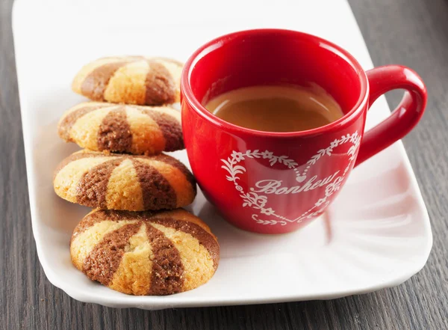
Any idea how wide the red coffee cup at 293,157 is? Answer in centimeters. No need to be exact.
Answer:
8 centimeters
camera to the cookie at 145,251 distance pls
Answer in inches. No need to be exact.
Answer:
11 inches
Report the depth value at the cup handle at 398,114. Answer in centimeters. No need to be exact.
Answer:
31 centimeters
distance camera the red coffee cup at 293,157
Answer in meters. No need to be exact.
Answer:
0.28 meters
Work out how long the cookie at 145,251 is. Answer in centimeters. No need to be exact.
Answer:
5 centimeters
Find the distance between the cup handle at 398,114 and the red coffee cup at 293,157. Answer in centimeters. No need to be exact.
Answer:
5 centimeters
